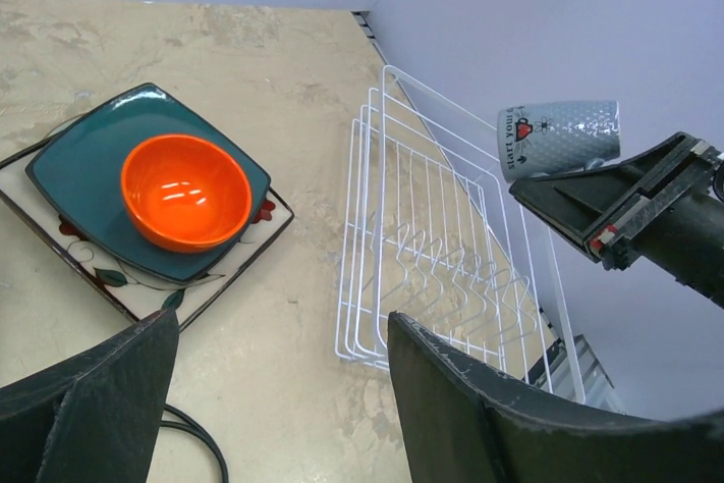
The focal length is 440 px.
Where would the orange bowl at x=184, y=183 land, bottom or top, once the image is given a quarter-turn clockwise?
A) bottom
B) top
Answer: B
If the camera were rotated 180 degrees about its viewing axis, would the mug appear to the left of the gripper?
A) no
B) yes
Answer: B
